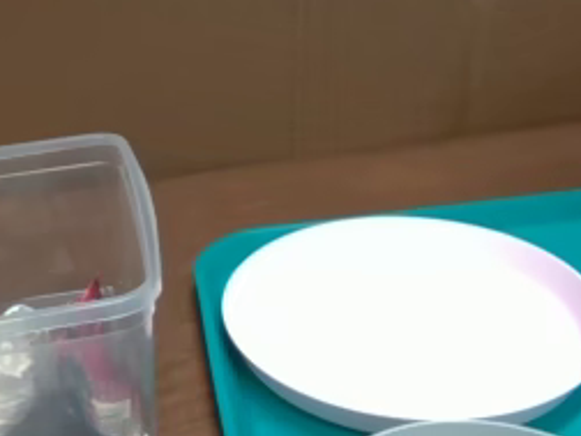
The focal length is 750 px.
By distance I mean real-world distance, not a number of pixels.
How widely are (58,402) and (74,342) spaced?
0.031 m

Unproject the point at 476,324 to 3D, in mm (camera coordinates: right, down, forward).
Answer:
(94, 56, 411)

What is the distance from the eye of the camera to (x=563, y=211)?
0.519 m

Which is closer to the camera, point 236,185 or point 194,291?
point 194,291

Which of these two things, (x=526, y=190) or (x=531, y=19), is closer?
(x=526, y=190)

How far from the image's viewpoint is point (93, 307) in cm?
26.1

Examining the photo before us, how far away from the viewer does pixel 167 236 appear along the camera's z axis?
51.4 centimetres

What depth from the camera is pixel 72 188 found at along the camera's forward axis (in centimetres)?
41.3

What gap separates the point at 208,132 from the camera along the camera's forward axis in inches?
24.02

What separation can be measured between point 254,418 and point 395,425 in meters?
0.063

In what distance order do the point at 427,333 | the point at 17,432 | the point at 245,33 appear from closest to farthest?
the point at 17,432
the point at 427,333
the point at 245,33

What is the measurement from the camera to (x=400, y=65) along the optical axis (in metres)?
0.628

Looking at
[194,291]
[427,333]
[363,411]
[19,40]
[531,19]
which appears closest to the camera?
[363,411]

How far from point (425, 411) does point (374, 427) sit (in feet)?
0.099

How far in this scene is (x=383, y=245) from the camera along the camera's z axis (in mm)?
468

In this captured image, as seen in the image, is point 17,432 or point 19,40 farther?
point 19,40

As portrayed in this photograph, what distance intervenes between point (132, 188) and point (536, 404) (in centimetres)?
19.7

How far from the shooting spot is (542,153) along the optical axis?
0.632 m

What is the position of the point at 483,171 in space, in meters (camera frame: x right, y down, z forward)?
(0.139, -0.033, 0.602)

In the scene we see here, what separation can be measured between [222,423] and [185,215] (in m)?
0.241

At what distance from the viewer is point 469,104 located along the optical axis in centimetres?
66.0

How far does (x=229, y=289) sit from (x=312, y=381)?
70 mm

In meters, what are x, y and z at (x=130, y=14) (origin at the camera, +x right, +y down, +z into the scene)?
(-0.119, -0.149, 0.553)
